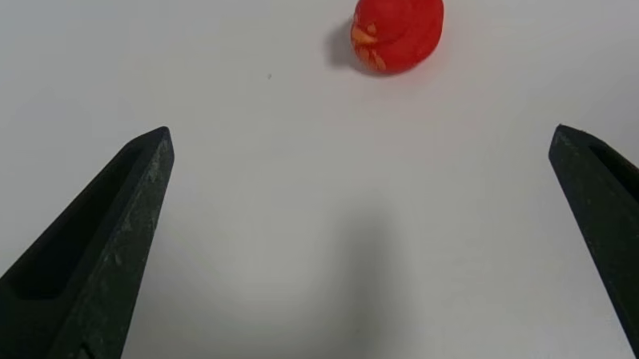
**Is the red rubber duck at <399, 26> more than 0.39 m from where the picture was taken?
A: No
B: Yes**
A

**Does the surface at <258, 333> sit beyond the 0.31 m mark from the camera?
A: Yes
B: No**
B

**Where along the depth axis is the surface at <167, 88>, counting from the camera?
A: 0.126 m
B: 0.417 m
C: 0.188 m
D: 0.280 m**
D

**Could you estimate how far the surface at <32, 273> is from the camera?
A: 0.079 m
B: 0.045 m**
A

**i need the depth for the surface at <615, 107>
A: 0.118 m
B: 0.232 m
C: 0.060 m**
B

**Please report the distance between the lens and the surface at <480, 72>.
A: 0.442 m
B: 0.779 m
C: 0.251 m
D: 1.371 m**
C

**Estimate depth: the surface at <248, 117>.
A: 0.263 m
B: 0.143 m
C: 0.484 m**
A

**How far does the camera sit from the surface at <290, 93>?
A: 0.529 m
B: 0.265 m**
B

